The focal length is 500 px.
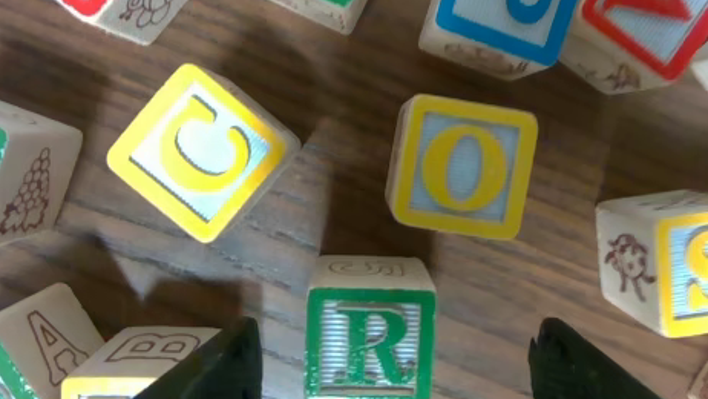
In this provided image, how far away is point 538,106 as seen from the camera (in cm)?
14.0

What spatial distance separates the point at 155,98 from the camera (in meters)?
0.11

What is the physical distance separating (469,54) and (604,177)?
5.8 centimetres

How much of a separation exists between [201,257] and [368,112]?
63 millimetres

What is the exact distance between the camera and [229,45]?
13.9 centimetres

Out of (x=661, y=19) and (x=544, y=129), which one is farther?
(x=544, y=129)

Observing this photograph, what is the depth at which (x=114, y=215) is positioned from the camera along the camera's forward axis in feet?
0.48

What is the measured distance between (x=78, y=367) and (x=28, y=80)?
7.8 centimetres

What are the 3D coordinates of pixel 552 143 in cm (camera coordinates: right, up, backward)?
(5.8, 1.6, -14.1)

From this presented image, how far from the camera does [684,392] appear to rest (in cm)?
15.0

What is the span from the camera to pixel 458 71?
0.14 metres

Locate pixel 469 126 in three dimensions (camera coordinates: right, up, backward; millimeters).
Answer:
(26, 17, -111)

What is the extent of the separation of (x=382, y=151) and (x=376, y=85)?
19 mm

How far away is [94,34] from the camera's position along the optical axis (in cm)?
13.9

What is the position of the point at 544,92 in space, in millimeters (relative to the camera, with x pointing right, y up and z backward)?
(55, 31, -139)

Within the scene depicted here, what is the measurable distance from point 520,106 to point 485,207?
4.3cm

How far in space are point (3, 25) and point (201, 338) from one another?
100 mm

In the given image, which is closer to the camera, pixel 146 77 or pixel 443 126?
pixel 443 126

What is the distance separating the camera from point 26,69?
141 mm

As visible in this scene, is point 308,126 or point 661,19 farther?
point 308,126

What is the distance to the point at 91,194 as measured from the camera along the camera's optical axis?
14.4 cm
